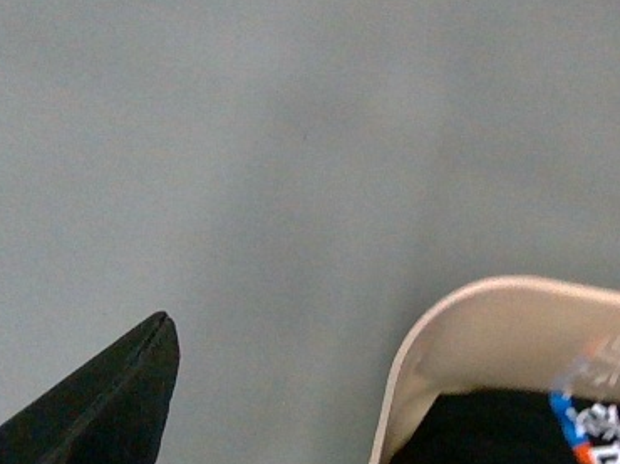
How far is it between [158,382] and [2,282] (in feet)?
1.567

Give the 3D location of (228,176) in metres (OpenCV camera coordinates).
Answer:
(-0.065, -0.045, 0.552)

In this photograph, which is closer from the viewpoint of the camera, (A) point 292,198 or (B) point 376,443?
(B) point 376,443

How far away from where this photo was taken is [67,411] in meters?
0.080

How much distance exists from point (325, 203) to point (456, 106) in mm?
146

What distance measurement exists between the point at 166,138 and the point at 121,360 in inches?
19.58

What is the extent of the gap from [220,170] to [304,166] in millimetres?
68

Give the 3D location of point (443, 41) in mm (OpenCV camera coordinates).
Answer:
(121, -174, 596)

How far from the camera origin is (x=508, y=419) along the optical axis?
16.74 inches

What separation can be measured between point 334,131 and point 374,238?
10.3cm

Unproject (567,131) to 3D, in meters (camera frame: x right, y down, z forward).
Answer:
(0.221, -0.086, 0.553)

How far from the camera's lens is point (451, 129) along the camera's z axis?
559mm

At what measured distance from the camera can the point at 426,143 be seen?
1.822 ft

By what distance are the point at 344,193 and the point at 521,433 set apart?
0.228 m

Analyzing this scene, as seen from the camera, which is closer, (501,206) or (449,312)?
(449,312)

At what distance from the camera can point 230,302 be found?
51.0 centimetres

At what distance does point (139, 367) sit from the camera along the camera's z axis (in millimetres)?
90

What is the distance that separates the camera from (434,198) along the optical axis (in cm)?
53.4

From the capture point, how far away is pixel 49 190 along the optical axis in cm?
55.5

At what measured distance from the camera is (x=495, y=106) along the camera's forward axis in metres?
0.566
